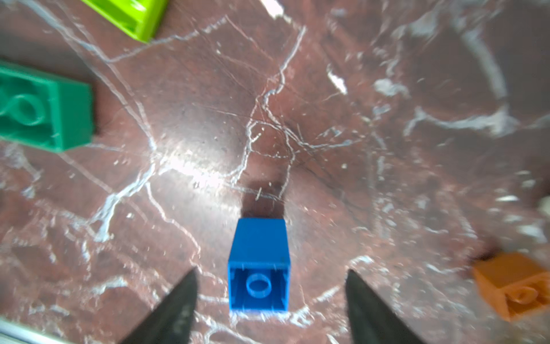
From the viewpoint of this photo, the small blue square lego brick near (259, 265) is 10 centimetres away.
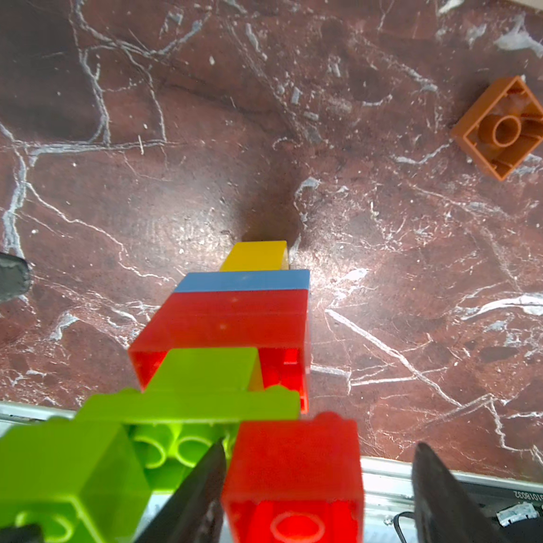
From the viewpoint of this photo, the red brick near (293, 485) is 7 centimetres away.
